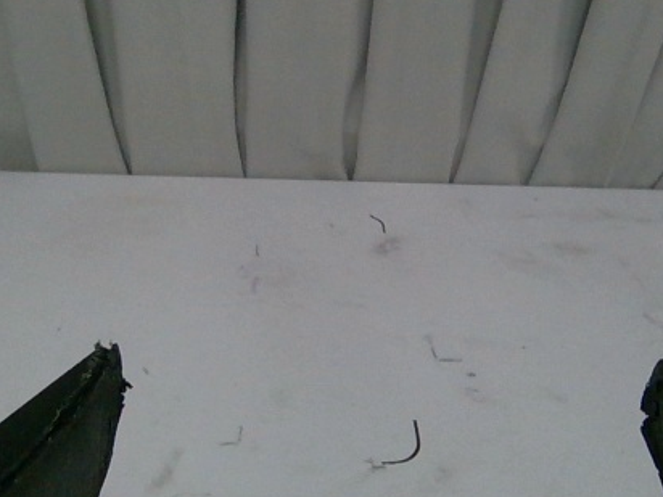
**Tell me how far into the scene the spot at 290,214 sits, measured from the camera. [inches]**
25.2 in

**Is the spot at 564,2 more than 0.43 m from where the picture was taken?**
yes

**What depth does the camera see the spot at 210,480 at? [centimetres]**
38.5 cm

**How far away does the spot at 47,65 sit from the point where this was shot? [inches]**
23.2 in

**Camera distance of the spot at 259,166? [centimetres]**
68.9 cm

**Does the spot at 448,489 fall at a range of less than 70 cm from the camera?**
yes

